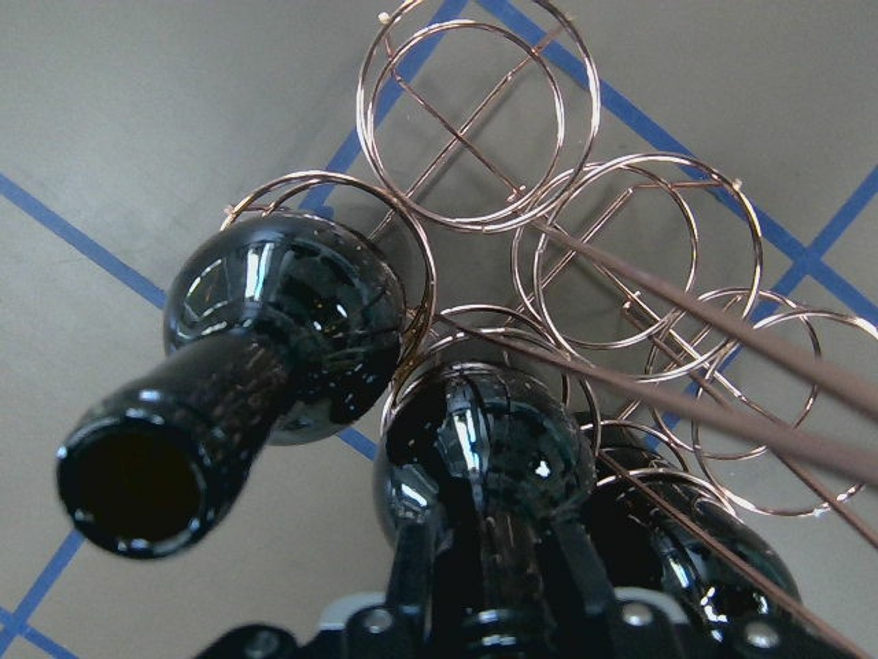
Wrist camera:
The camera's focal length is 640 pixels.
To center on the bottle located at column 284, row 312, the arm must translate left.
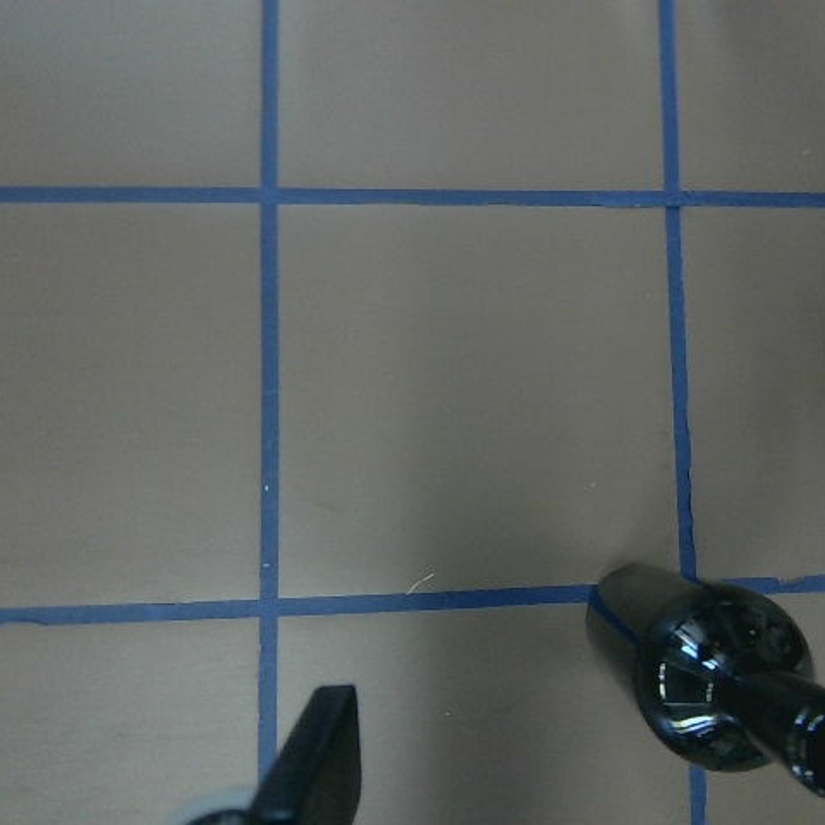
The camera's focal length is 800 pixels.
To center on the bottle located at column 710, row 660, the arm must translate right.
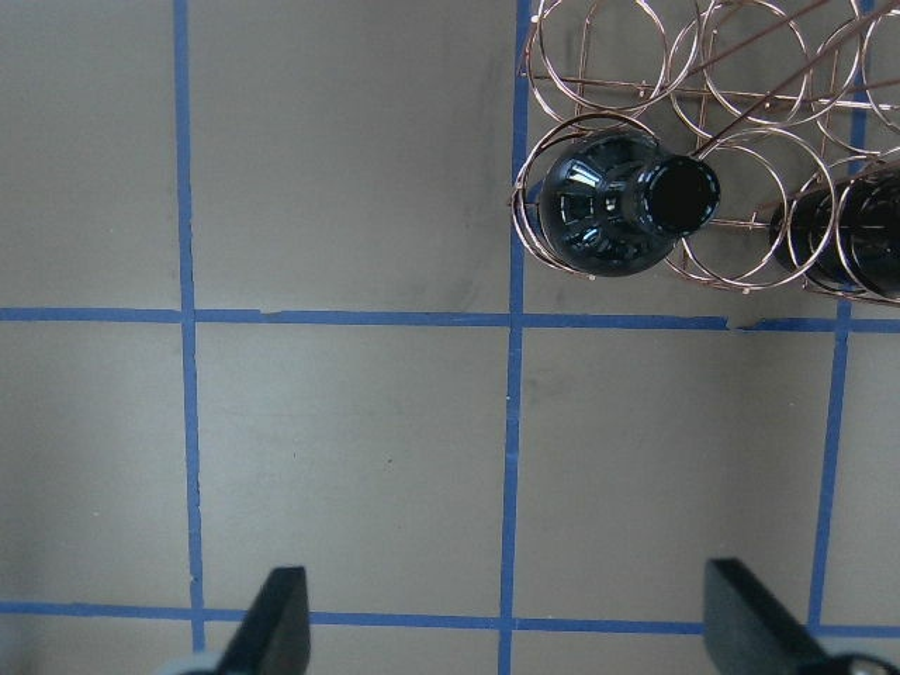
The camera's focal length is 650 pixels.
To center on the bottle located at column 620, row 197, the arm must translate right.
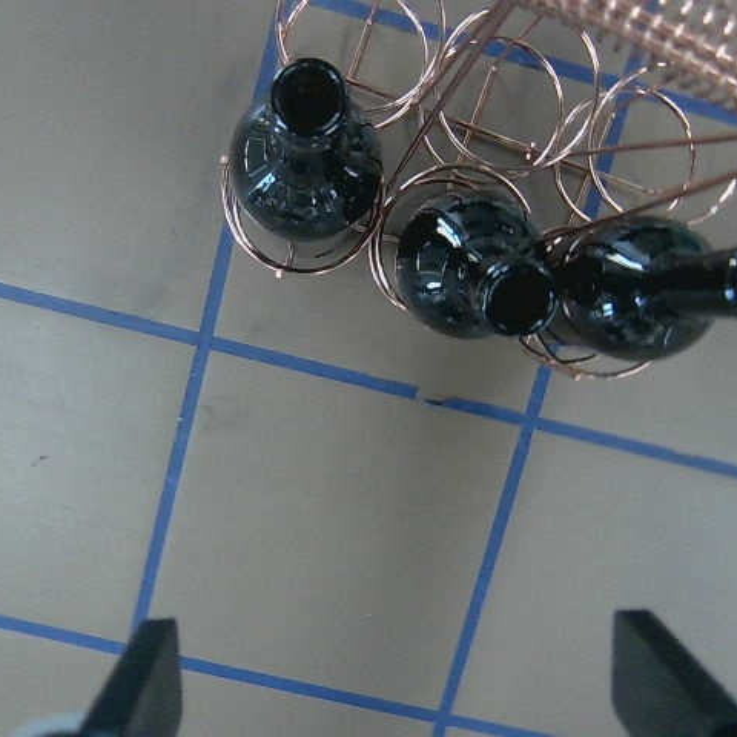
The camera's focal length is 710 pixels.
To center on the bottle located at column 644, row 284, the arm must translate right.
